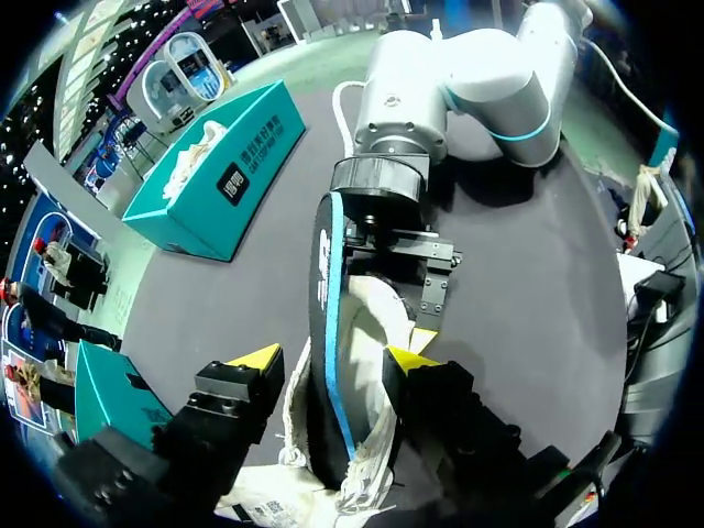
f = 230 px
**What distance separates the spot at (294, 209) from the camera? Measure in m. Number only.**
0.364

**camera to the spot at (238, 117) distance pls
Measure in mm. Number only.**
465

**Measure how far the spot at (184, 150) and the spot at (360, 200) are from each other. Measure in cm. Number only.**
57.8

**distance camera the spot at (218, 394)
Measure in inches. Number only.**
2.7

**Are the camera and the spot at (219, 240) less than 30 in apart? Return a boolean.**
True

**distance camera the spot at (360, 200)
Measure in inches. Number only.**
5.8

